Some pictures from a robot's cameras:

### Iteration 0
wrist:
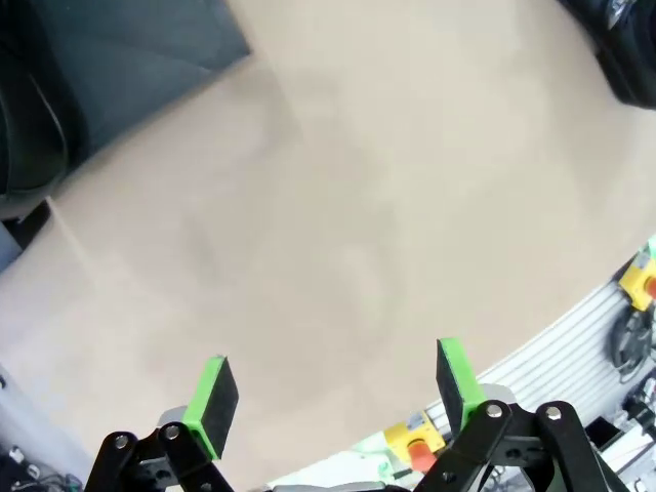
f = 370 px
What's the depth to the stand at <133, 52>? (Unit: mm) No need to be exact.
182 mm.
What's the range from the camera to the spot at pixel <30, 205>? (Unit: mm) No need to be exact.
159 mm.
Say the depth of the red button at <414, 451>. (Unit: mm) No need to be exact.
494 mm.
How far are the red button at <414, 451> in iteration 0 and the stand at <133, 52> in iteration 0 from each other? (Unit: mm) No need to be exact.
579 mm.
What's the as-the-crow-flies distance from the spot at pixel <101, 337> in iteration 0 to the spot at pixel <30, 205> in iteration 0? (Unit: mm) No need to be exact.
199 mm.

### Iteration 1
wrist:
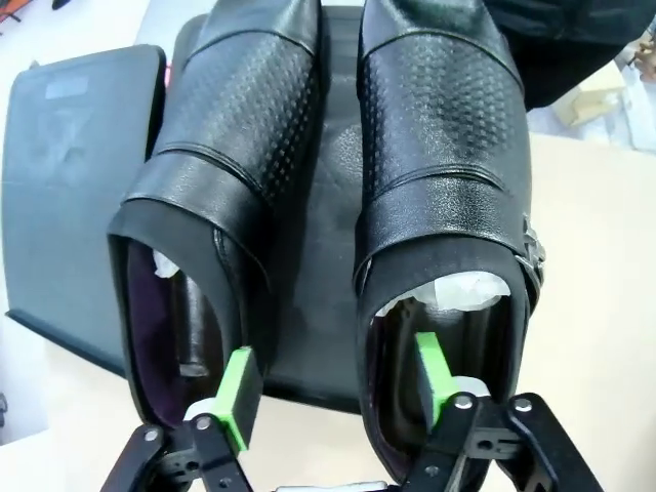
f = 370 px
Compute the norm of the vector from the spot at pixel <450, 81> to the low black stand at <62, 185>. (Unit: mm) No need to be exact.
289 mm.
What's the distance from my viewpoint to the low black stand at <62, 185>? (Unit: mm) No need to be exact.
244 mm.

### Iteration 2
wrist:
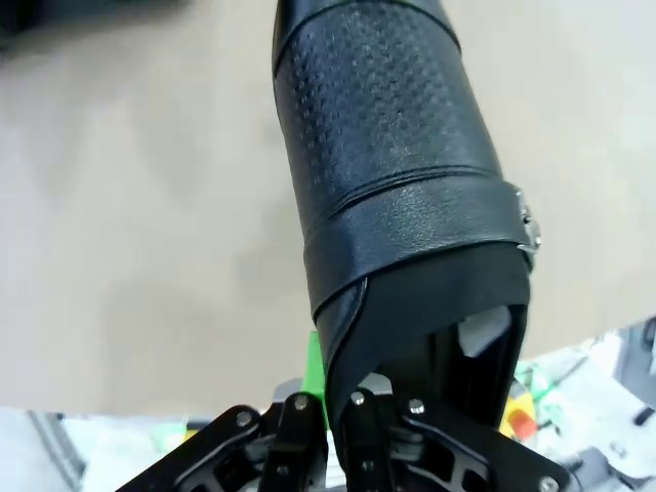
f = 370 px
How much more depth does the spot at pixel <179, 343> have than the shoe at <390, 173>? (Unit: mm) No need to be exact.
233 mm.
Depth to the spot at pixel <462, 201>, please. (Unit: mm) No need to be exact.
95 mm.
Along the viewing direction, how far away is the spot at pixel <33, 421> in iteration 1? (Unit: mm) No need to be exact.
1407 mm.
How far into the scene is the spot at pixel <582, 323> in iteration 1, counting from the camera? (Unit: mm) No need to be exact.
263 mm.
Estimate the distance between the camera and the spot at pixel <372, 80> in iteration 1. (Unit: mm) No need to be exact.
153 mm.
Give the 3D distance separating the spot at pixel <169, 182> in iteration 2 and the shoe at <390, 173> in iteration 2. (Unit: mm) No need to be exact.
251 mm.
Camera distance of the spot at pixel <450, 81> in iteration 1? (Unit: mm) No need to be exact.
137 mm.
